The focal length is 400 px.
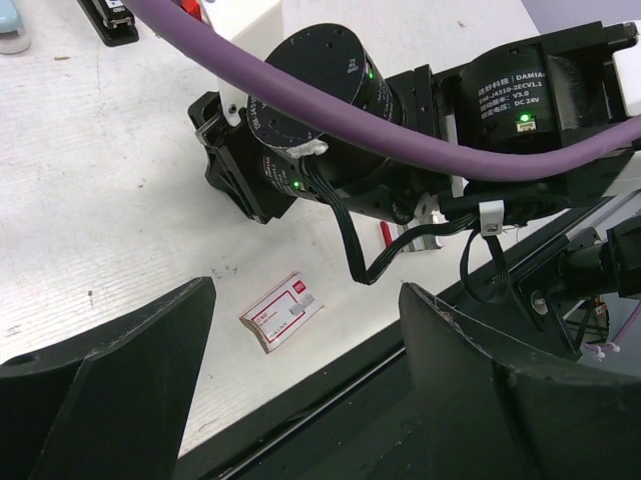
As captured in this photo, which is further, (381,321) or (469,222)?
(381,321)

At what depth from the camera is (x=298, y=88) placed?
9.6 centimetres

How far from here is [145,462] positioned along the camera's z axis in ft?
0.307

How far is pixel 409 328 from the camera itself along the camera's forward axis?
0.437 feet

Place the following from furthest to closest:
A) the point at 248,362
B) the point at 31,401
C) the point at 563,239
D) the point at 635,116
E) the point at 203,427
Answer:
the point at 563,239
the point at 248,362
the point at 203,427
the point at 635,116
the point at 31,401

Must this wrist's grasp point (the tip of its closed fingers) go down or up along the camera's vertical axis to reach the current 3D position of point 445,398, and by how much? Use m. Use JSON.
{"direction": "down", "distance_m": 0.020}

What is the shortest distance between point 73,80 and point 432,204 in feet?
1.057

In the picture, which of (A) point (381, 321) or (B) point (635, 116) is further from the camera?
(A) point (381, 321)

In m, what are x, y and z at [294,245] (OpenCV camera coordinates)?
(-0.022, 0.001, 0.378)

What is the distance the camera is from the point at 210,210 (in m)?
0.355

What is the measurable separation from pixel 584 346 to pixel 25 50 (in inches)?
26.86

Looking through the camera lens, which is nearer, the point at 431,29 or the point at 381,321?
the point at 381,321

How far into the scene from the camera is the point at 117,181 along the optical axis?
329 millimetres

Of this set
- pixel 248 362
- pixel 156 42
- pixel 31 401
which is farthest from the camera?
pixel 156 42

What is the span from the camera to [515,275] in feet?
1.585

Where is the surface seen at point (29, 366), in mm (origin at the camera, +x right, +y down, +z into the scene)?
(-50, 21, 67)

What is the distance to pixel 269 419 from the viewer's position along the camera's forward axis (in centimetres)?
33.2

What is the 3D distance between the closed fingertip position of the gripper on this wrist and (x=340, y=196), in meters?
0.060

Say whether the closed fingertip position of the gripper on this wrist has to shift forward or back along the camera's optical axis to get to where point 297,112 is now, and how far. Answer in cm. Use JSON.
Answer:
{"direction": "back", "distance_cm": 5.1}

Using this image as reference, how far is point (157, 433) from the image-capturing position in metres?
0.100

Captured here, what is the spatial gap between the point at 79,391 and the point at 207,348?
0.267 meters

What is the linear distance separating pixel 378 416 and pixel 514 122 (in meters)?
0.296

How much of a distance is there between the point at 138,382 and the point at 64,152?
0.302 m

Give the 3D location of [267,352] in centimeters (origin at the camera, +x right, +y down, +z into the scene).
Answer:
(-4.3, 9.2, 33.6)

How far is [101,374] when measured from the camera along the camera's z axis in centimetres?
7.5

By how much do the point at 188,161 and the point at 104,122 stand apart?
7.6 centimetres

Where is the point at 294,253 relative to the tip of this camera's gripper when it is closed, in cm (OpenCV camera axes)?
(-1.7, -0.8, 22.7)
